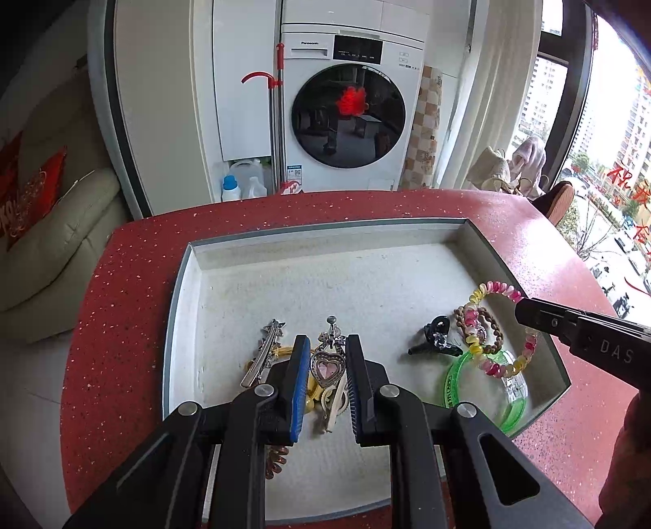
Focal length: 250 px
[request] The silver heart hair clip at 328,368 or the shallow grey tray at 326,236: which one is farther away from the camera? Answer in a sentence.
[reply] The shallow grey tray is further.
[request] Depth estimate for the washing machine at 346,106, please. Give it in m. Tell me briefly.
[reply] Close to 0.86 m.
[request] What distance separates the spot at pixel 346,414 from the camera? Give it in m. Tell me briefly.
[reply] 0.15 m, roughly.
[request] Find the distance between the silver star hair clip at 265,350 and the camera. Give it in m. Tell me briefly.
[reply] Estimated at 0.16 m.
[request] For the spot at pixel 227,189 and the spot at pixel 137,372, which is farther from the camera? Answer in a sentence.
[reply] The spot at pixel 227,189 is the more distant one.
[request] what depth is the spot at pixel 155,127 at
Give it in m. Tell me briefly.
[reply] Maybe 0.52 m.
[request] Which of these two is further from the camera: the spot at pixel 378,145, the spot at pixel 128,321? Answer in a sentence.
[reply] The more distant is the spot at pixel 378,145.
